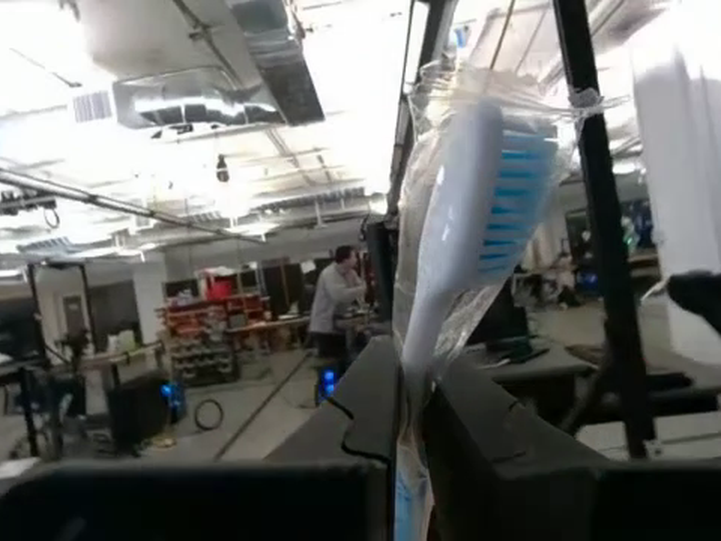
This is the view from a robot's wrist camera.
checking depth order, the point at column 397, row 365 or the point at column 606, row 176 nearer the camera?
point at column 397, row 365
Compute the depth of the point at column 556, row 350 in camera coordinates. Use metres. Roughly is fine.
0.98
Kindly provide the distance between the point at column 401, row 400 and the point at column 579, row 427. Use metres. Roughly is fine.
0.65
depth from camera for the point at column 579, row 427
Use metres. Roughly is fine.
0.64
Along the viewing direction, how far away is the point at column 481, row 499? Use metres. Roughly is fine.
0.06
